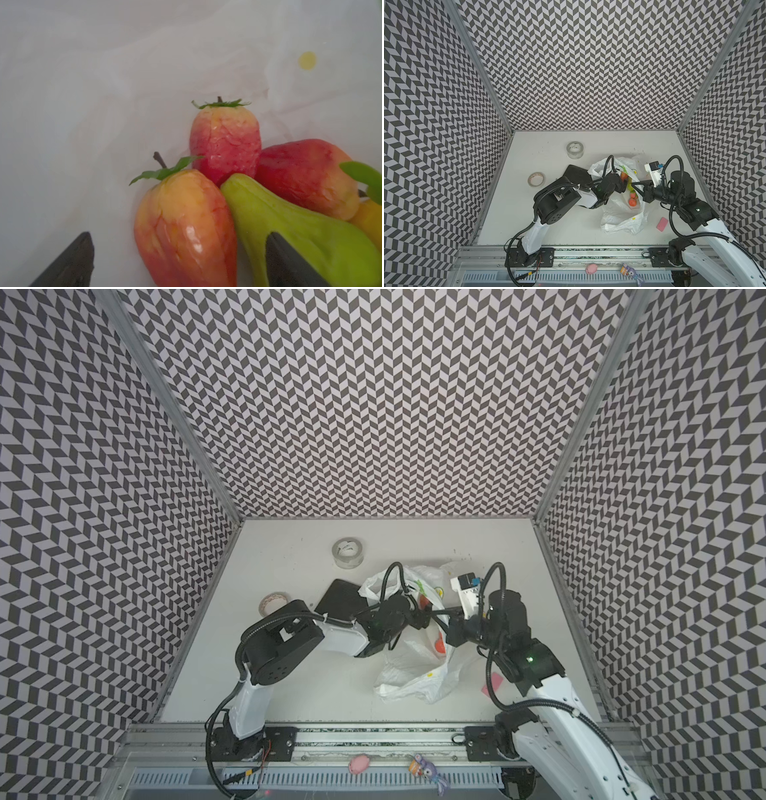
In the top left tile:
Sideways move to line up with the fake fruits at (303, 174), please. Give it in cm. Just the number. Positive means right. 9.3
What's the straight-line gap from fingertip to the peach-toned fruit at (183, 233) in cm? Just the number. 2.6
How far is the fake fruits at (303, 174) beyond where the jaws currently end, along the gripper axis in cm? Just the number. 5.9
